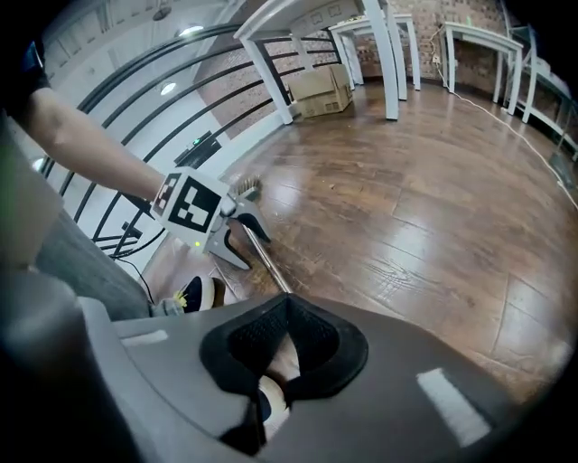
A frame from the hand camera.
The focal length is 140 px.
Input: Find the depth of the handle at x=269, y=264.
Output: I'd estimate 29.7 cm.
Input: What's the camera's distance to pixel x=357, y=220?
Output: That's 27.4 cm.
Input: Let me know the depth of pixel x=266, y=174.
Output: Approximately 54.1 cm.
